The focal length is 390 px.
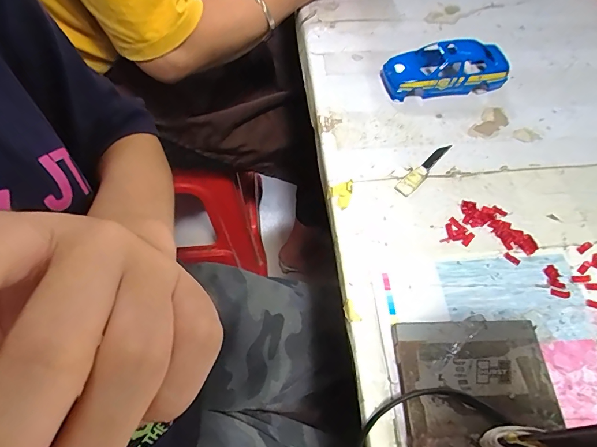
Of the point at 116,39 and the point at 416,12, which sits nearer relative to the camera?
the point at 116,39

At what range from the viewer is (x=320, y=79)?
0.433m

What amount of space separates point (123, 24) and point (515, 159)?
1.315 feet

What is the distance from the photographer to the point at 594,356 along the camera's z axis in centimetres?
27.2

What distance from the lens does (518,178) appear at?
1.180 feet

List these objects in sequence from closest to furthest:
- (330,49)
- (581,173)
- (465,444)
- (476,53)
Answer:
(465,444) → (581,173) → (476,53) → (330,49)

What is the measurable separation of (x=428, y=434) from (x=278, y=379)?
0.884 feet

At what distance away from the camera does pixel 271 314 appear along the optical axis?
0.490 m

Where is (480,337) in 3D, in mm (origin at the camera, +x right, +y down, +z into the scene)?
(128, 80, 270)

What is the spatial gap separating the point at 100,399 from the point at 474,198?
0.339m

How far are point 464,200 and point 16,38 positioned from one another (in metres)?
0.347

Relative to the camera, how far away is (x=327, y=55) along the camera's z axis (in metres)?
0.456

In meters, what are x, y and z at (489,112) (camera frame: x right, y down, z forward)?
(0.199, -0.116, 0.401)

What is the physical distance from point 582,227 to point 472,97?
0.177 m

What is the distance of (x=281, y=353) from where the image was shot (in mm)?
481

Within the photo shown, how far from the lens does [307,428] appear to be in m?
0.478

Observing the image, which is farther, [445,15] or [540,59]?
[445,15]

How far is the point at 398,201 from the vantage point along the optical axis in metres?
0.346

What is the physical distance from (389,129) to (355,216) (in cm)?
11.2

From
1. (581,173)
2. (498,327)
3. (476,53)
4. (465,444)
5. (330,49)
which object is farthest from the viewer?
(330,49)

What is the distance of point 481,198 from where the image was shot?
34.4cm

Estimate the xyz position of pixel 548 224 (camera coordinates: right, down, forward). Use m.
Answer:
(0.215, 0.001, 0.331)

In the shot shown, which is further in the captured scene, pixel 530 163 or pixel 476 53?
pixel 476 53
